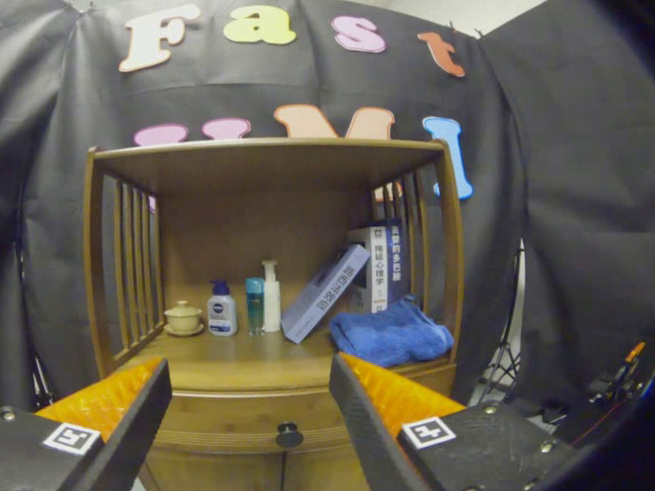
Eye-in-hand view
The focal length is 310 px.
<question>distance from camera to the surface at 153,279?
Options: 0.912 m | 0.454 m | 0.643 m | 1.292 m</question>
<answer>0.643 m</answer>
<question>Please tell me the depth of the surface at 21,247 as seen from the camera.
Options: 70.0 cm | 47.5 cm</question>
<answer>47.5 cm</answer>
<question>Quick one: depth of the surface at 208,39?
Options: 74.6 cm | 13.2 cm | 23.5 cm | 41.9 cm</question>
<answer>74.6 cm</answer>
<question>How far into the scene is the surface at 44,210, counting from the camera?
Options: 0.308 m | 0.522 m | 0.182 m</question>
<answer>0.522 m</answer>
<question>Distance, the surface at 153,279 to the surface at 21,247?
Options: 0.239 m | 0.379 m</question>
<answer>0.379 m</answer>
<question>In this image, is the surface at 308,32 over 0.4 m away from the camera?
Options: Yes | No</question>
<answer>Yes</answer>
